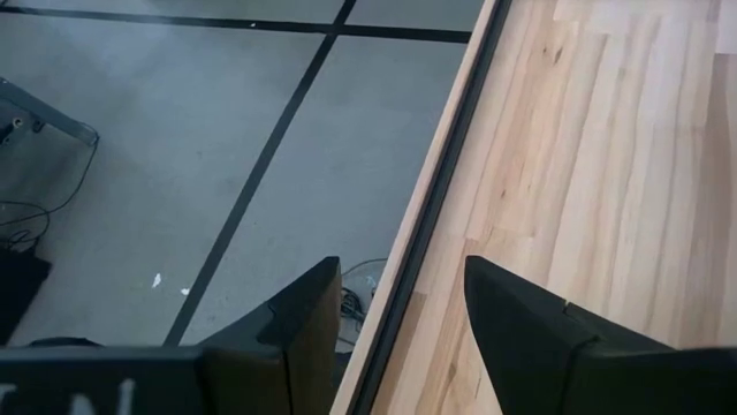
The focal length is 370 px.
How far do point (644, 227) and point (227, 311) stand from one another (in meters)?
1.405

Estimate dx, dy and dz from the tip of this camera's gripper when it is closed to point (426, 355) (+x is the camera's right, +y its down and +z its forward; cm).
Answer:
(4.8, 13.3, 28.2)

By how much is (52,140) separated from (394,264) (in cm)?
272.2

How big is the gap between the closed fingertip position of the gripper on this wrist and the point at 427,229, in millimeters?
334

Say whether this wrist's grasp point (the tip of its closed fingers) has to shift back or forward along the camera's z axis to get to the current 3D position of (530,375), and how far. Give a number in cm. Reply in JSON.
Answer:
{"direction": "back", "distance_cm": 3.9}

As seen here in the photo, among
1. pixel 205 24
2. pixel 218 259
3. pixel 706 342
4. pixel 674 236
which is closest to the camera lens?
pixel 706 342

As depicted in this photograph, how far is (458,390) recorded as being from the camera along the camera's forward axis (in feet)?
1.215

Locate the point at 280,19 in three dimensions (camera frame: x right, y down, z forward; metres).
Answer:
(-0.521, -1.100, 2.121)

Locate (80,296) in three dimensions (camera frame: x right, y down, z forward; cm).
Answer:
(-133.3, 39.1, 168.7)

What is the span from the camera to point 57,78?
2524mm

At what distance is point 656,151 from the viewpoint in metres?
0.409

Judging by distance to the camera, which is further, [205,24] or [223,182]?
[205,24]

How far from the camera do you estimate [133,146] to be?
2015mm

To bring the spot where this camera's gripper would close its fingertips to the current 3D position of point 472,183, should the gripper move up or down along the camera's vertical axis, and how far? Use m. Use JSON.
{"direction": "up", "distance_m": 0.053}

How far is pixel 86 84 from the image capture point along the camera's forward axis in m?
2.400

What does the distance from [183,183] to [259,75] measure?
2.254 ft

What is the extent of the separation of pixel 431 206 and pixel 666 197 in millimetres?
246

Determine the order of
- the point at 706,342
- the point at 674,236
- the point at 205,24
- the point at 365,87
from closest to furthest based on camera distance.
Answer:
the point at 706,342, the point at 674,236, the point at 365,87, the point at 205,24

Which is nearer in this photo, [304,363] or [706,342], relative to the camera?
[304,363]

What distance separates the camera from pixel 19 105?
1815 millimetres

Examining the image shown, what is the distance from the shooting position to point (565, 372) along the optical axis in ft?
0.196

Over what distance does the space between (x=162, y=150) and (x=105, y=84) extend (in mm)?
873

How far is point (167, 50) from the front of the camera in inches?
90.83

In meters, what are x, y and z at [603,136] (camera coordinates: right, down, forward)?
(0.273, -0.087, 0.433)

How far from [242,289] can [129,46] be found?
6.666ft

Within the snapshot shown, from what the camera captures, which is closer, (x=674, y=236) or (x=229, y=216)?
(x=674, y=236)

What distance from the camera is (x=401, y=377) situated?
1.281ft
